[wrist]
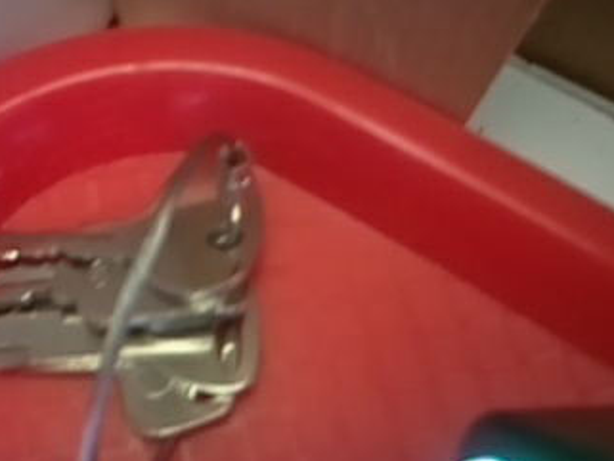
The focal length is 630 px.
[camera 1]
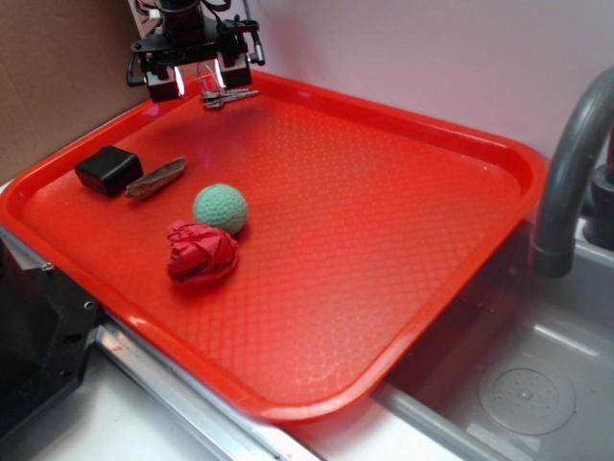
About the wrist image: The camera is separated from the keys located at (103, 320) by 91 mm.
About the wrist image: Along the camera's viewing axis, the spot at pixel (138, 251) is 96 mm out.
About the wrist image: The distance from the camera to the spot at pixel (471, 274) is 111 mm.
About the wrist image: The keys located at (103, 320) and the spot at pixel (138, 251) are 12 mm apart.
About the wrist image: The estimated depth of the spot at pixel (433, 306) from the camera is 110 mm.
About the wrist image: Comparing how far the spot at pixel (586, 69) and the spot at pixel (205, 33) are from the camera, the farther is the spot at pixel (586, 69).
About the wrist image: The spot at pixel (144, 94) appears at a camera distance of 103 mm.
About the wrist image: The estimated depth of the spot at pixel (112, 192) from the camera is 107 mm.
